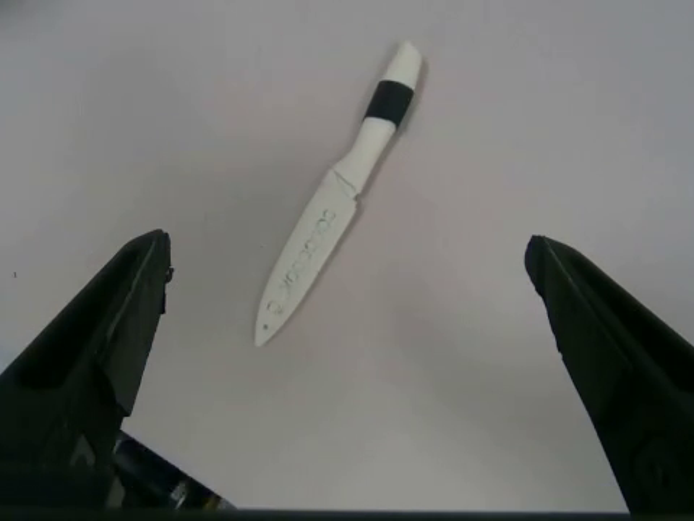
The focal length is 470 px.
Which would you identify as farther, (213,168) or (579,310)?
(213,168)

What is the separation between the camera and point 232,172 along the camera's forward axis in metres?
0.308

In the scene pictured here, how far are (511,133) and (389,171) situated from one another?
8.2 centimetres

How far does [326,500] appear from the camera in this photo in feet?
0.881

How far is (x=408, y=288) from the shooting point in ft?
0.961

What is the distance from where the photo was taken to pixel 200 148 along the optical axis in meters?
0.312

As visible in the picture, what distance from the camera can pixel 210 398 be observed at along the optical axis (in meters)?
0.280

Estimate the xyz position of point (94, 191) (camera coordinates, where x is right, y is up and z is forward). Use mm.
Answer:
(-169, 46, 306)

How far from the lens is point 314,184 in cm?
30.6

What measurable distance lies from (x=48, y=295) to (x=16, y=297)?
22 mm

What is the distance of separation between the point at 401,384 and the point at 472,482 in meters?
0.066

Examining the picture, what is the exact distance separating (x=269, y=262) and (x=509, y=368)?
0.514 feet

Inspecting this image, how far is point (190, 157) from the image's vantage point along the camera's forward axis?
0.311m

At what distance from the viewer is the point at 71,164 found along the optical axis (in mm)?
310

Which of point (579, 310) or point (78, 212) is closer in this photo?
point (579, 310)

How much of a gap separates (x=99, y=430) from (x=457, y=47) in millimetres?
323

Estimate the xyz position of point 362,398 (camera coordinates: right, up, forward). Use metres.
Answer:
(0.008, -0.081, 0.281)

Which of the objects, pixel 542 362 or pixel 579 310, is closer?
pixel 579 310

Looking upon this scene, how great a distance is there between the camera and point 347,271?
295 millimetres

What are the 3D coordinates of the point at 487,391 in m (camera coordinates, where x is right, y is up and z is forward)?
(0.081, -0.076, 0.281)

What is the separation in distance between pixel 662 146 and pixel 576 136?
53 mm
